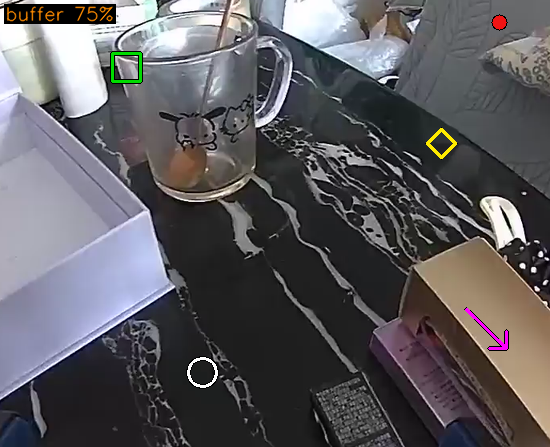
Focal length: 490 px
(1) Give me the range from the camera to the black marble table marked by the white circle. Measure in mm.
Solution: Roughly 233 mm.
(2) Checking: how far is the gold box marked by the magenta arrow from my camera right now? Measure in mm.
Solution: 176 mm or so.
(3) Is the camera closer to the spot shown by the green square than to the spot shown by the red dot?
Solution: yes
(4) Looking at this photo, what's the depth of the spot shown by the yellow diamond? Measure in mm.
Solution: Close to 379 mm.
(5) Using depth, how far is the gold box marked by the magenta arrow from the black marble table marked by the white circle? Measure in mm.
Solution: That's roughly 143 mm.
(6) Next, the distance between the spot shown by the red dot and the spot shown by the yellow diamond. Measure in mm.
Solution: Estimated: 241 mm.
